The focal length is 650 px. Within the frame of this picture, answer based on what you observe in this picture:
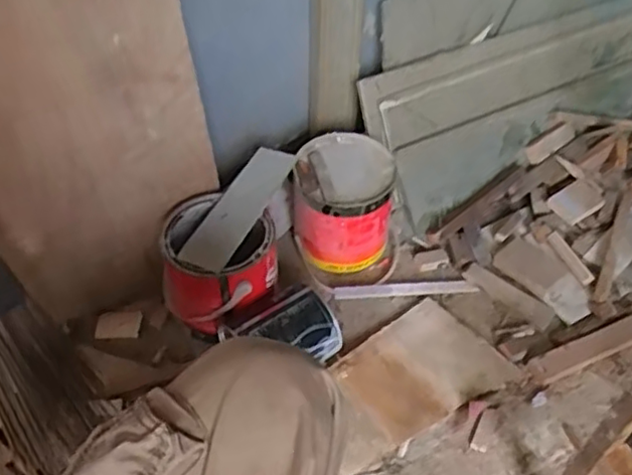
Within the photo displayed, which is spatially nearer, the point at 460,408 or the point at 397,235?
the point at 460,408

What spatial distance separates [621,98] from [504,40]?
279 mm

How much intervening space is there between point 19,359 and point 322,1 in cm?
61.5

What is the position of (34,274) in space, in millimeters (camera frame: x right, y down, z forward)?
(-393, 51, 906)

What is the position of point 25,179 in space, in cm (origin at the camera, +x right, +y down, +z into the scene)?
(-37.3, -7.4, 83.4)

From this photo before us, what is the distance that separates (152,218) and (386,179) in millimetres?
341

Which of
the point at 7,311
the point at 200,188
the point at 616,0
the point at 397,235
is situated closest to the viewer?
the point at 7,311

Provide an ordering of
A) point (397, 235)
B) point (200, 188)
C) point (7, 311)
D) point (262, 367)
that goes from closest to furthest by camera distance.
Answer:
1. point (262, 367)
2. point (7, 311)
3. point (200, 188)
4. point (397, 235)

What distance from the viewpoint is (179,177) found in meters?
0.898

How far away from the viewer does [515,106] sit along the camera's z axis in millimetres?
1102

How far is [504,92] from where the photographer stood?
3.591 ft

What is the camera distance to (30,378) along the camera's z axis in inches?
27.83

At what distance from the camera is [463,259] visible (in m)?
1.003

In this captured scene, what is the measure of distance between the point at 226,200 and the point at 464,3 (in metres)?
0.514

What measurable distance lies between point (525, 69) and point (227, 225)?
1.984 ft

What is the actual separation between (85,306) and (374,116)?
1.717 ft

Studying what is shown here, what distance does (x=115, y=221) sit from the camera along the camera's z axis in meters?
0.911

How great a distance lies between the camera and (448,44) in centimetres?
106.0

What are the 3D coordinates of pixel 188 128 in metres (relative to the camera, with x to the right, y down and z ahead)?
(-0.168, -0.144, 0.857)

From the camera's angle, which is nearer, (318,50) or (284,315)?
(284,315)

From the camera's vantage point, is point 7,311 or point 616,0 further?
point 616,0

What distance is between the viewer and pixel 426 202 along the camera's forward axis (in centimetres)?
104.6

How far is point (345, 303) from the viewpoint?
3.153 ft
